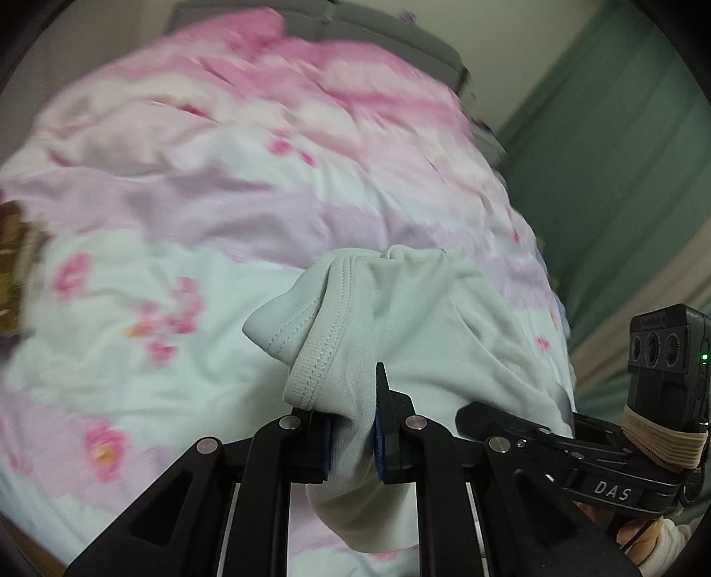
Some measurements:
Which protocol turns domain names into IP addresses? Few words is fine DNS (Domain Name System)
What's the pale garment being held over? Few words Over the bed
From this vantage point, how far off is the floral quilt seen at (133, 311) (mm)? 261
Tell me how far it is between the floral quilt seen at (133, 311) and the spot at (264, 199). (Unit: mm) 228
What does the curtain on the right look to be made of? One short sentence The curtain seems to be made of fabric.
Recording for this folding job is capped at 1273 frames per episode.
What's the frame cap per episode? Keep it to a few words 1273 frames
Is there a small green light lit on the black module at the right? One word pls Yes
